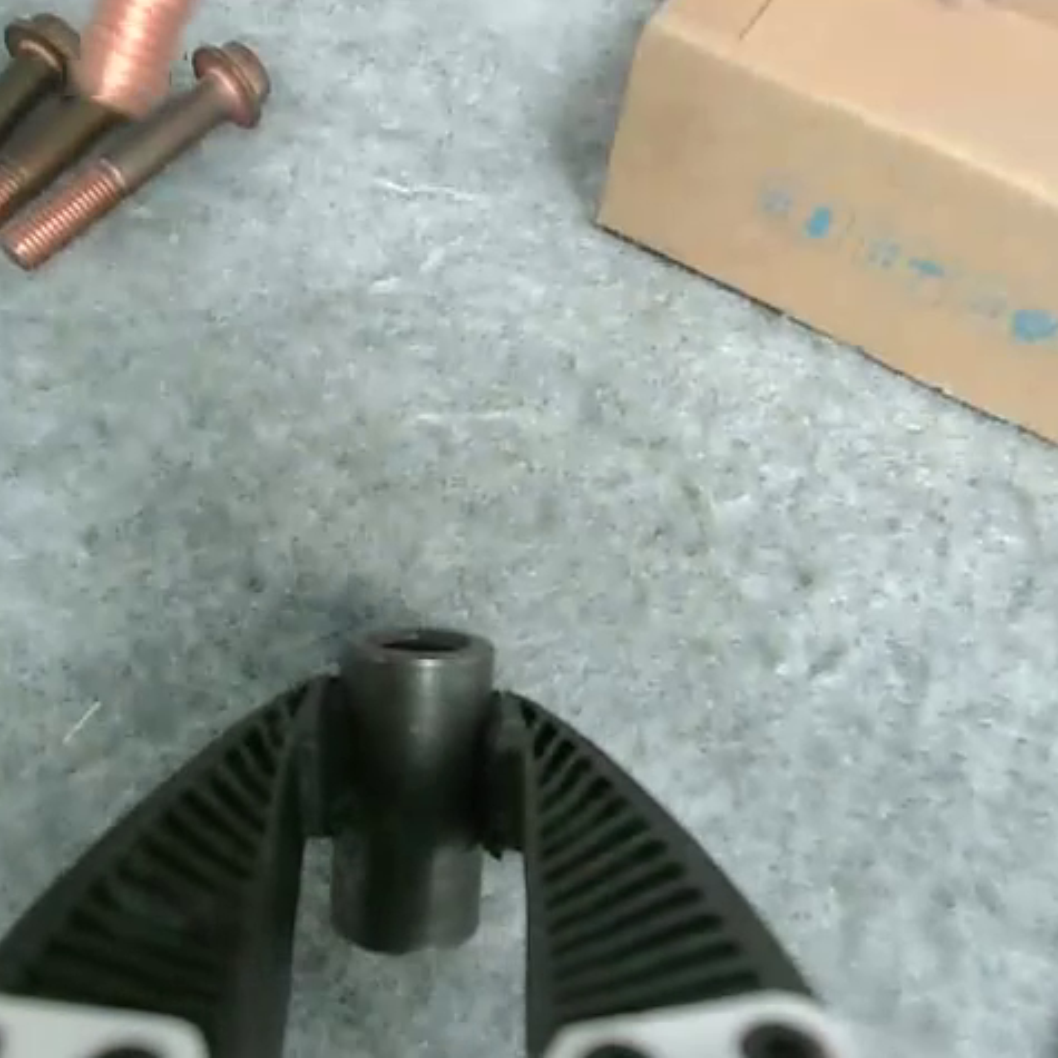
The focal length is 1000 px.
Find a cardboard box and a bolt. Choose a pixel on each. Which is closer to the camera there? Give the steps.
Cardboard box: pixel (909, 168), depth ≈ 18.1 cm
Bolt: pixel (230, 90), depth ≈ 23.7 cm
Comparison: 18.1 < 23.7
Closer to the camera: cardboard box
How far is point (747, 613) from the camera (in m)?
0.19
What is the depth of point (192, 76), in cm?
25.2
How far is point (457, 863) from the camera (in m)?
0.12
